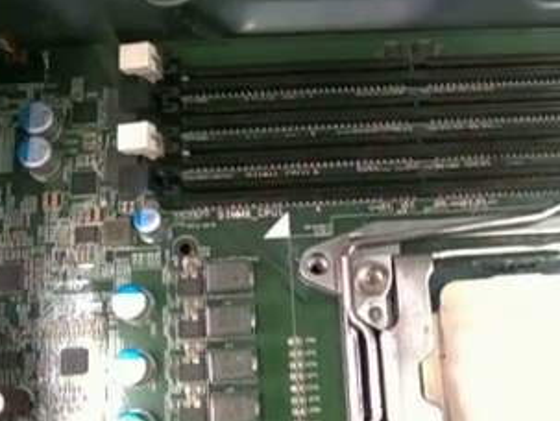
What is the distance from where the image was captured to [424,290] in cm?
17.5

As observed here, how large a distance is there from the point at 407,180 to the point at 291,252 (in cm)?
3.5

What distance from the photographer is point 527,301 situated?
0.17 metres

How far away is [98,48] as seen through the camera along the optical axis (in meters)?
0.20

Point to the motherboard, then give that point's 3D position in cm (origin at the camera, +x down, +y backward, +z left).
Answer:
[87,370], at (3.8, -17.8, 4.6)

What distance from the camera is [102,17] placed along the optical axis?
0.19 metres

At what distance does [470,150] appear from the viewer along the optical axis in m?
0.19

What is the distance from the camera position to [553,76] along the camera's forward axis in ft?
0.63

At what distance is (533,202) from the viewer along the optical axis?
7.25 inches

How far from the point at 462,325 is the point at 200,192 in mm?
72

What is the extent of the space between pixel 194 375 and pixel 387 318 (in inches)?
1.88

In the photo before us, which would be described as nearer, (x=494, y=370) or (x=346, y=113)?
(x=494, y=370)

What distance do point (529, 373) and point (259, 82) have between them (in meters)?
0.10

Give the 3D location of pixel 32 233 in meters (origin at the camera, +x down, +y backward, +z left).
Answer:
(0.006, -0.187, 0.062)

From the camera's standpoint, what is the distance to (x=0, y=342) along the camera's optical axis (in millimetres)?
180

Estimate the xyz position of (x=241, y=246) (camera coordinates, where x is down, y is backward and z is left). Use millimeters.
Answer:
(9, -185, 9)
